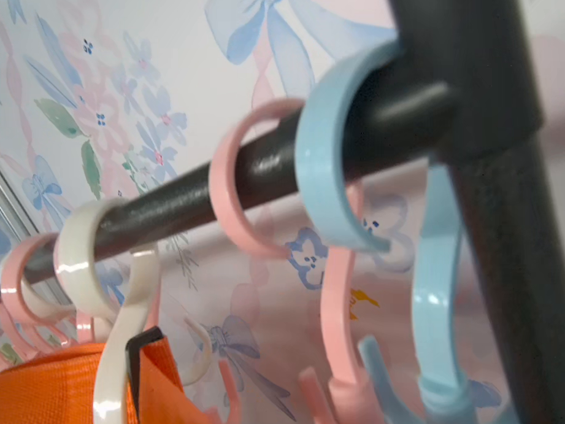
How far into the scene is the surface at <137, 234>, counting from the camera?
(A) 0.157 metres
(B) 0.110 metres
B
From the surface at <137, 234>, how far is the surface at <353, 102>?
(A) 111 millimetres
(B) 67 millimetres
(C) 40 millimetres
B
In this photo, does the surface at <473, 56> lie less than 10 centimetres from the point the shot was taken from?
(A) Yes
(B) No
A
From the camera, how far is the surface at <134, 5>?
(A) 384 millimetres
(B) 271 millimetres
A
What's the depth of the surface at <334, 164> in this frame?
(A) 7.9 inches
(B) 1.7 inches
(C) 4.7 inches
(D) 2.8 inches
D
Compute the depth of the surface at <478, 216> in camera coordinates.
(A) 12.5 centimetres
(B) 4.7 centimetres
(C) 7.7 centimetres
C
